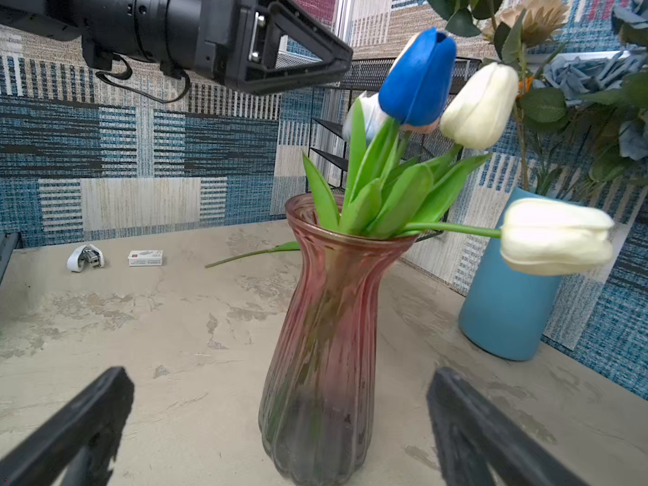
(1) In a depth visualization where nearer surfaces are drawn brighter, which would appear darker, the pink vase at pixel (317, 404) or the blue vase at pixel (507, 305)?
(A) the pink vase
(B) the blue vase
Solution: (B) the blue vase
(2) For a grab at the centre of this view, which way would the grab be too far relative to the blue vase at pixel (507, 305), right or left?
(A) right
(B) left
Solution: (B) left
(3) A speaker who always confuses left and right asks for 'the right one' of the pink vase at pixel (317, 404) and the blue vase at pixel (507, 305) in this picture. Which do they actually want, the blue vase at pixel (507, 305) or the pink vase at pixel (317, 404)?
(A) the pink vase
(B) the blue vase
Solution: (A) the pink vase
